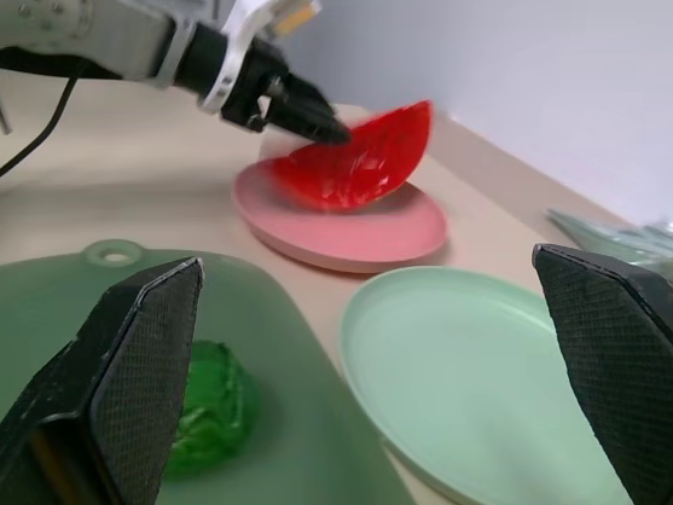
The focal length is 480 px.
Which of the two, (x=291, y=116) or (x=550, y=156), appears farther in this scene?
(x=550, y=156)

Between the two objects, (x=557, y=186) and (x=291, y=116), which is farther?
(x=557, y=186)

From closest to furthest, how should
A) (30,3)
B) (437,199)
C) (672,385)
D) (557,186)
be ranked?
(672,385), (30,3), (437,199), (557,186)

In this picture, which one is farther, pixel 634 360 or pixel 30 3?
pixel 30 3

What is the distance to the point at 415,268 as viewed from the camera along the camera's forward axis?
361mm

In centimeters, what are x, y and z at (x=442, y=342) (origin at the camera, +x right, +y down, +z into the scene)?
(6.9, 5.9, 31.6)

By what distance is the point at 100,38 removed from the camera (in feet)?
0.96

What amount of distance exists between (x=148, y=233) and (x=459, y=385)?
24.4 centimetres

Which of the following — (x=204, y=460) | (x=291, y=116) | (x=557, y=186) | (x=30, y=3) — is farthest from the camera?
(x=557, y=186)

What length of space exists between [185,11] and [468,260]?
29.6cm

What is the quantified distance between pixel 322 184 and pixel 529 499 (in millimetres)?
289

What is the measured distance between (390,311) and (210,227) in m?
0.16

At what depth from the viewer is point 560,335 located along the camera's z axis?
9.4cm

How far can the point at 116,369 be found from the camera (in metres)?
0.06

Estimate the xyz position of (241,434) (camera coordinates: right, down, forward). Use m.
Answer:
(-0.039, 0.074, 0.194)

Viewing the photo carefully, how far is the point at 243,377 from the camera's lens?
0.20 meters

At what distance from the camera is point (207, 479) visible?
0.21 metres

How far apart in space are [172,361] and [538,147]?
2.359 feet

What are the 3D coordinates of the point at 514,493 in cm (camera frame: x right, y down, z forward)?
(8.3, 11.2, 22.6)

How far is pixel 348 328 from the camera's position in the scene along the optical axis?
30.2cm

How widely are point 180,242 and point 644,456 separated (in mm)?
330

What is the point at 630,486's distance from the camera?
0.07 m

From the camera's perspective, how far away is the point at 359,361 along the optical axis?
0.930 feet
